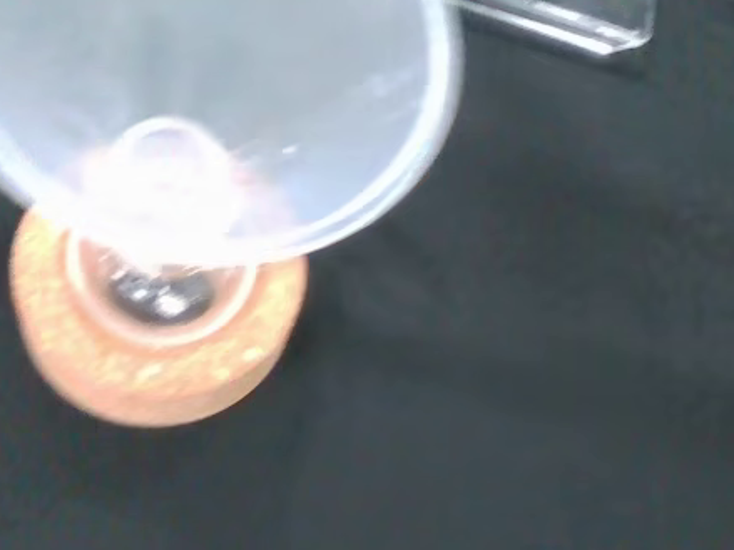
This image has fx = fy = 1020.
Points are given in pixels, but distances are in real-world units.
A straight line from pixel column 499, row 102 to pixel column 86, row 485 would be 19.4 centimetres long.
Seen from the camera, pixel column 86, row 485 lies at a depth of 28.8 centimetres.
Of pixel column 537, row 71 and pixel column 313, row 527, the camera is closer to pixel column 313, row 527.
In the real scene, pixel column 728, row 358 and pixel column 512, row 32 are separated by 14.5 centimetres, point to point.
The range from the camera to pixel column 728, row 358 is 34.9 centimetres.
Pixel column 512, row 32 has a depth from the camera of 38.6 centimetres.
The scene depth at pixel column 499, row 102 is 37.2 centimetres.
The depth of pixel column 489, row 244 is 34.7 centimetres.
